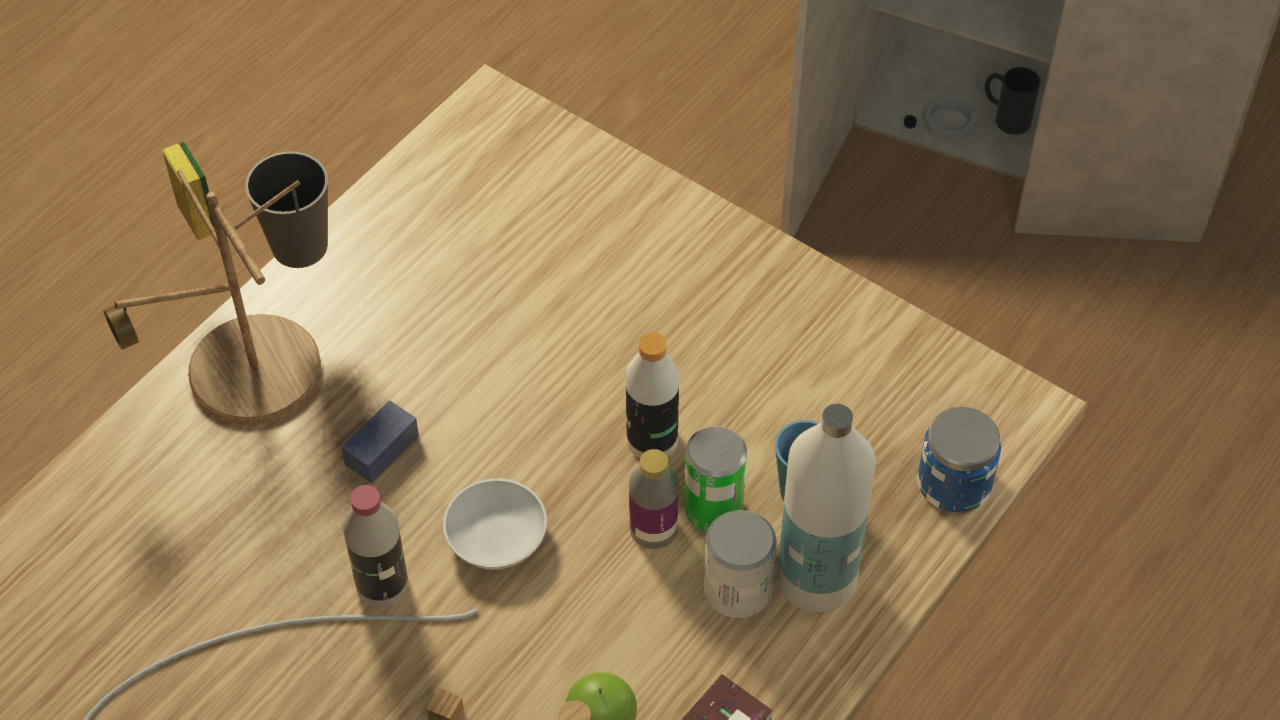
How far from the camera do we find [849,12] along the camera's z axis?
3.635m

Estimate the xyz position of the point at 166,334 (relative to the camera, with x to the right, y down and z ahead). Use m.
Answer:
(-0.823, -0.044, 3.715)

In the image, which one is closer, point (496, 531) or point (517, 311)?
point (496, 531)

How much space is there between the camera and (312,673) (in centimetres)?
227.4

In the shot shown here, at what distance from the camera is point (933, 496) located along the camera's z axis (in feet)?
7.803

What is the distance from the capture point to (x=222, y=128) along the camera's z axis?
13.117 feet

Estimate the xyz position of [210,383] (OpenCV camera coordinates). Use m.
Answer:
(-0.498, 0.027, 2.480)

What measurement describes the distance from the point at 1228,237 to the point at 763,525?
6.161 ft

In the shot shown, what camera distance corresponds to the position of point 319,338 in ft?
8.320

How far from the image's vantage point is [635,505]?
7.570 feet

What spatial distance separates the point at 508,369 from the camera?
2509 mm

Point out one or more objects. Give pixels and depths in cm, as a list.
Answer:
- bottle [652,398]: 233.2 cm
- sponge [196,182]: 239.8 cm

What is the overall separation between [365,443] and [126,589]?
305 millimetres

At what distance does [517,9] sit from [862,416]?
6.347 ft

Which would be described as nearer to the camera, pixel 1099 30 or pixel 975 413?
pixel 975 413

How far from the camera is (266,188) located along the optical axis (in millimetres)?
2409

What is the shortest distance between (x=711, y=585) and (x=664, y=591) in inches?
2.84

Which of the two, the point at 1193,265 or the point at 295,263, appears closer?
the point at 295,263
